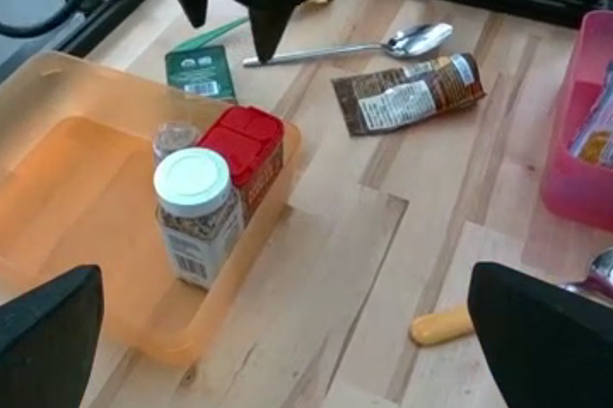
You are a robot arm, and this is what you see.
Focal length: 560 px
lateral correction for the white cap at pixel <193, 169>	4 cm to the left
the white cap at pixel <193, 169> ahead of fingertips along the gripper's axis	22 cm
